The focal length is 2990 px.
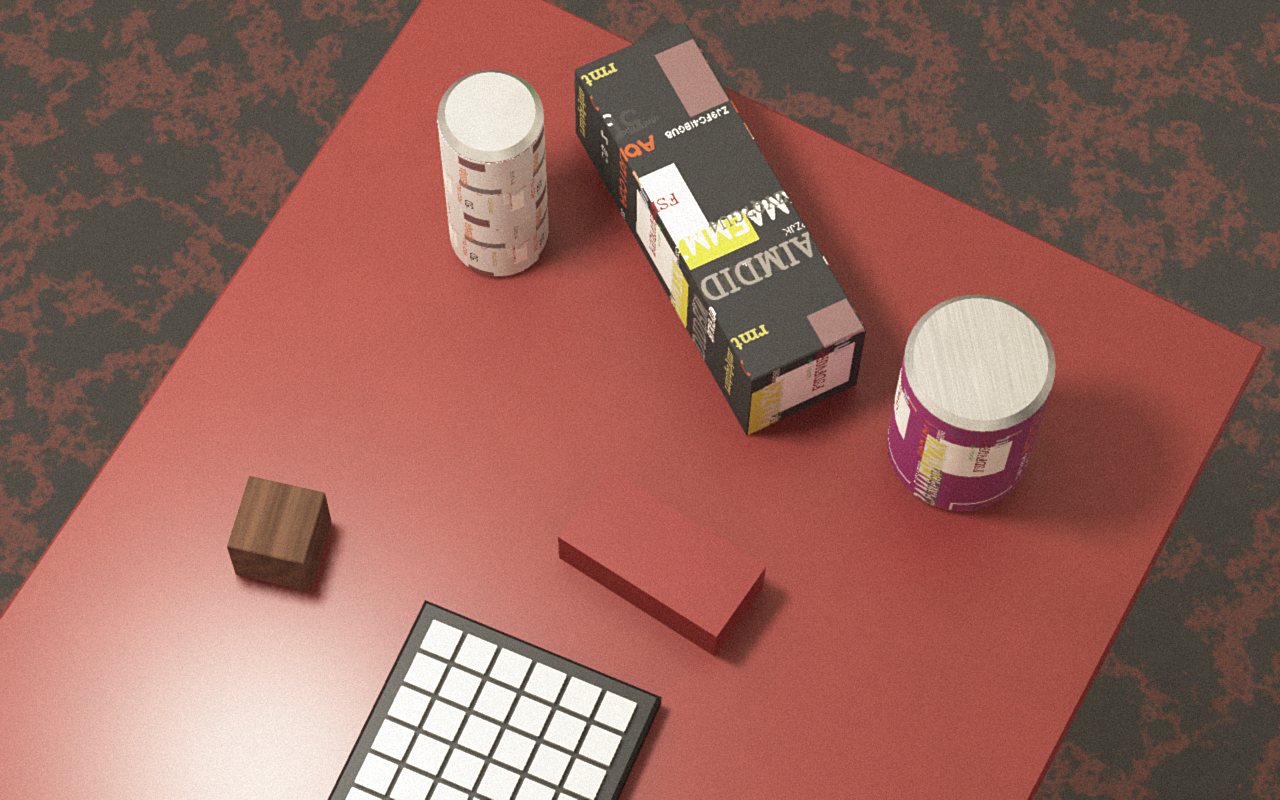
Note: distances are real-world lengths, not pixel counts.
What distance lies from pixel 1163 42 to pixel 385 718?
4.383 ft

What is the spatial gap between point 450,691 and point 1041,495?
12.74 inches

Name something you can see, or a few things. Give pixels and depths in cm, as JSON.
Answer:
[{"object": "can", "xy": [969, 401], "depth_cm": 145.2}]

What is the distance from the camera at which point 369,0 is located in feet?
8.542

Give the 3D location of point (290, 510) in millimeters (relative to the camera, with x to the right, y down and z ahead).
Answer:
(-175, 55, 1501)

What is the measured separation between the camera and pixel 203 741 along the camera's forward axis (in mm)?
1492

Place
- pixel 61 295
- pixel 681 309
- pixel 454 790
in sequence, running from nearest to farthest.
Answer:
pixel 454 790 → pixel 681 309 → pixel 61 295

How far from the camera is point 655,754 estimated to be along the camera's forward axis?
1.491 m

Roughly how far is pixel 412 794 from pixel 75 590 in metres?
0.210

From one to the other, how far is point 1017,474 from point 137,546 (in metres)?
0.452

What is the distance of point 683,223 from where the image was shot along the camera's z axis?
60.49 inches

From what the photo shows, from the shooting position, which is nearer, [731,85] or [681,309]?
[681,309]

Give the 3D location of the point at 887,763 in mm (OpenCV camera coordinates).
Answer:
(123, 181, 1490)

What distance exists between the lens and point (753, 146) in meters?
1.555

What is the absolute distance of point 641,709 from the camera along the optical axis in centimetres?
148.6

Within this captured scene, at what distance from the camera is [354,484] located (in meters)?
1.550

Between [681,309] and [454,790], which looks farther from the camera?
[681,309]

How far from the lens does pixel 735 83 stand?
2572 millimetres
